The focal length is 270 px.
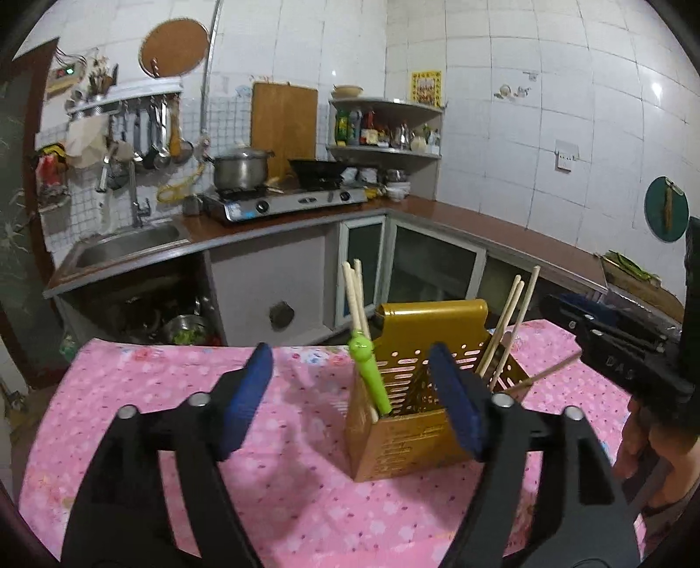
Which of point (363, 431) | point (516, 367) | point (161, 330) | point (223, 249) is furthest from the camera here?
point (161, 330)

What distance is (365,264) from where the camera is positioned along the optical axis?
1401 mm

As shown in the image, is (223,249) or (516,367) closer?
(516,367)

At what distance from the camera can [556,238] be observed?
3.908 feet

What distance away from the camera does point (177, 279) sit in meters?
0.828

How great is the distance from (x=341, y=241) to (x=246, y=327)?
564 millimetres

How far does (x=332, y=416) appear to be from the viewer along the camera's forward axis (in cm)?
28.9

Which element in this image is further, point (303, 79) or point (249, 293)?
point (303, 79)

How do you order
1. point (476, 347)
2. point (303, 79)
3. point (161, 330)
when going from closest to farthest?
point (476, 347) < point (161, 330) < point (303, 79)

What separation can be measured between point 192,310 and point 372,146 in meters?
1.348

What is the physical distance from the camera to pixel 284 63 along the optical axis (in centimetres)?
115.6

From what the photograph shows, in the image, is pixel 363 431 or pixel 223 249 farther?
pixel 223 249

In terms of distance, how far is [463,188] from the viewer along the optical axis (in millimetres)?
1554

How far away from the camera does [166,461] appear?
190 millimetres

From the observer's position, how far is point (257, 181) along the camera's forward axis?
1.012 meters

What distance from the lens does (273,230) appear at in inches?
36.90

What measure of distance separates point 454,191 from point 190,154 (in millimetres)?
1559

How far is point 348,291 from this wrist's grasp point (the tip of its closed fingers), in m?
0.079

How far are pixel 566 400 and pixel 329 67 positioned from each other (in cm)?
193.8

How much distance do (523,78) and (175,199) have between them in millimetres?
2003

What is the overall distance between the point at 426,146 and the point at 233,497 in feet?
5.902

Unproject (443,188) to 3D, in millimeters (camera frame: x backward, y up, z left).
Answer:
(-1659, 599, -623)

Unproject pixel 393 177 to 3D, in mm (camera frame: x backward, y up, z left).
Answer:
(-1729, 689, -293)

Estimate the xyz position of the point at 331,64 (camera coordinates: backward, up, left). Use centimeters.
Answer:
(-134.6, 139.7, 11.7)

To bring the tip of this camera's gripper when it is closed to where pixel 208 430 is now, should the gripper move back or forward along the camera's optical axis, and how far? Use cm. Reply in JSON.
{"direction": "back", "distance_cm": 6.6}

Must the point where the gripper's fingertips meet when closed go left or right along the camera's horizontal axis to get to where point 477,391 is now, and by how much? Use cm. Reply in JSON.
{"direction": "right", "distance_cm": 4.5}

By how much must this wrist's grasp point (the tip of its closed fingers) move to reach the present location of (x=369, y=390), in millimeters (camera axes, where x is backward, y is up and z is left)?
(-66, -52, -15)
